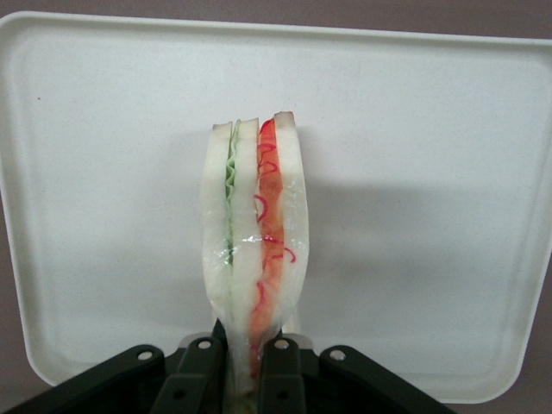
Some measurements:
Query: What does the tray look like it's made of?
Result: It looks like it's made of plastic.
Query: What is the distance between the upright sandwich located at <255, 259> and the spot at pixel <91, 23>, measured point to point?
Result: I get 18.6 cm.
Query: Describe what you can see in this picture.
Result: A wrapped sandwich with white bread and green and orange-red fillings is at the black gripper's fingers. Behind it is a pale tray with rounded corners and nothing else on it. The tray rests on a greyish-brown surface.
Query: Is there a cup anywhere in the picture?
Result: No, there is no cup in view.
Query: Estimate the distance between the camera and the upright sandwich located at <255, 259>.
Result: Approximately 13.7 cm.
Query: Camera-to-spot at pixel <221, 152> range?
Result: Somewhere near 16.2 cm.
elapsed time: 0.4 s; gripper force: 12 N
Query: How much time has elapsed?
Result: 0.4 s
